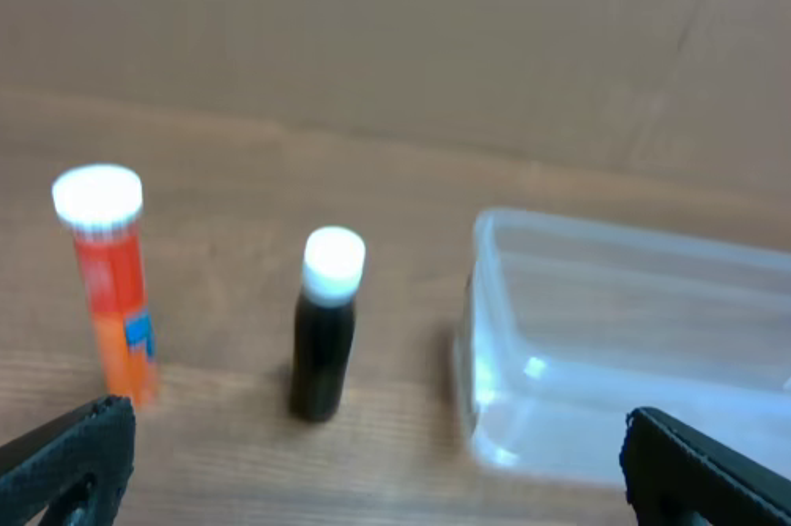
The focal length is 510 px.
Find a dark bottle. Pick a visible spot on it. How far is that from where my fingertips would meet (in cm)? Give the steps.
Where the fingertips would meet: pixel (371, 424), depth ≈ 9.5 cm
Dark bottle: pixel (334, 248), depth ≈ 25.0 cm
Forward = object depth − fingertip depth = 25.0 − 9.5 = 15.5 cm
Right of the fingertips ≈ -1.9 cm
Down from the fingertips ≈ -3.2 cm
Straight-line distance = √(forward² + right² + down²) = √(15.5² + (-1.9)² + (-3.2)²) = 15.9 cm
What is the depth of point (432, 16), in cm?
55.1
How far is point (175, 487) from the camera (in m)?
0.257
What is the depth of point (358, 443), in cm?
29.4
